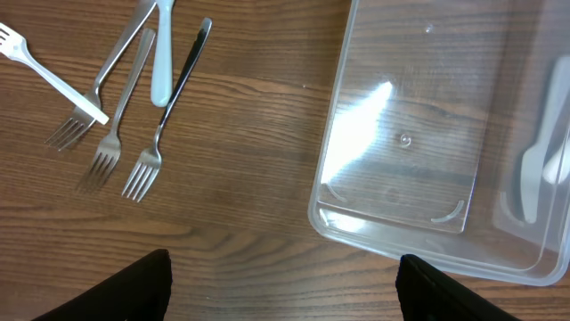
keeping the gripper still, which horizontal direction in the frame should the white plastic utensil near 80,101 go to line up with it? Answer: right
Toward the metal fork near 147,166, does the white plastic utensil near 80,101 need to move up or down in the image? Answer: down
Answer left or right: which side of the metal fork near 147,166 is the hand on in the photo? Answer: right
